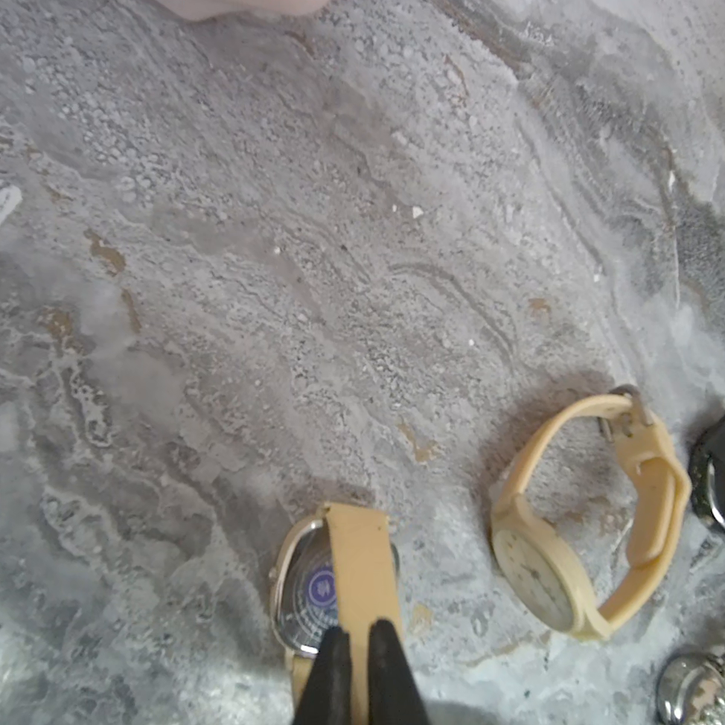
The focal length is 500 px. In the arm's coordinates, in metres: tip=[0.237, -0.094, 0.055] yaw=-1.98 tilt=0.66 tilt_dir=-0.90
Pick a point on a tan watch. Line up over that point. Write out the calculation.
Tan watch: pixel (540, 564)
Where the gripper would land: (314, 587)
Gap right in the image ≈ 0.057 m
Gap up in the image ≈ 0.004 m
Image right, in the arm's axes = (cos(yaw), sin(yaw)) = (cos(-1.98), sin(-1.98)) = (-0.398, -0.917)
Image up, in the arm's axes = (-sin(yaw), cos(yaw)) = (0.917, -0.398)
Move = gap right × image right + gap up × image up = 0.057 × (-0.398, -0.917) + 0.004 × (0.917, -0.398) = (-0.019, -0.054) m
New position = tip + move = (0.237, -0.094) + (-0.019, -0.054) = (0.218, -0.148) m
Length of the move = √((-0.019)² + (-0.054)²) = 0.057 m
Lined up to begin with (within 0.02 m)? 0.057 ≥ 0.02, so no
